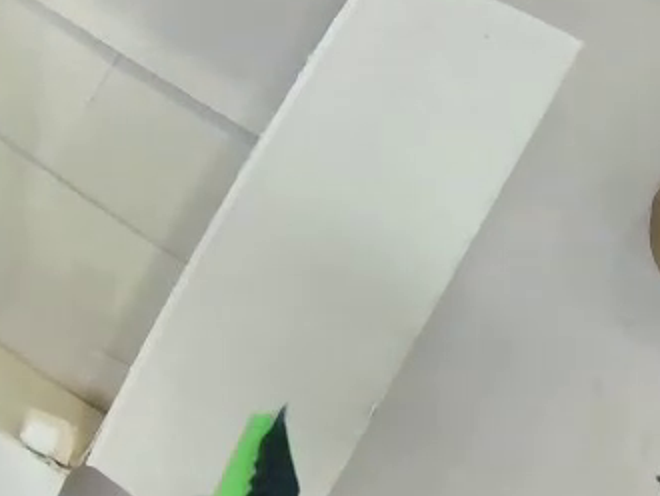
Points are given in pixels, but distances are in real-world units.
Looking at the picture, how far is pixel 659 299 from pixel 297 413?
0.301 m

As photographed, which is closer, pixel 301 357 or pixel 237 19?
pixel 301 357

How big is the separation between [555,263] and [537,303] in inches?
1.26

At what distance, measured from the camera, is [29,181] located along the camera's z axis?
48.2 centimetres

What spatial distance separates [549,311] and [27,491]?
0.370 m

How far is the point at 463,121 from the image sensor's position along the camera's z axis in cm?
37.9

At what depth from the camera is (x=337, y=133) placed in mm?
390

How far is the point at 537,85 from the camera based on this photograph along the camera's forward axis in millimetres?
365

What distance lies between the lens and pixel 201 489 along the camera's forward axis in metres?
0.385

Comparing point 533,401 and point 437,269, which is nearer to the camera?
point 437,269

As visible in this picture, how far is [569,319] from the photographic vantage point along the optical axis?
0.508 metres

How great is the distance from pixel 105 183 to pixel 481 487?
13.51 inches

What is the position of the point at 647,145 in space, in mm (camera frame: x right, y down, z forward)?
(238, -78, 509)

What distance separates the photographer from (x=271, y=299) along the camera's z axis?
390 millimetres

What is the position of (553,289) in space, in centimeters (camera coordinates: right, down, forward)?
(16.0, 3.0, 50.7)

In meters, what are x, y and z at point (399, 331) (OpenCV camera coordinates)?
(0.036, 0.044, 0.380)

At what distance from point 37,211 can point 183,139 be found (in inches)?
4.56

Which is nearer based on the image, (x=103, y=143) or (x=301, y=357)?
(x=301, y=357)

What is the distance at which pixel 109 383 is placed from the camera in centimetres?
48.6

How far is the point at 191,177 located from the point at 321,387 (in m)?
0.184

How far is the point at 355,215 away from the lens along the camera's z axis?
1.278 ft
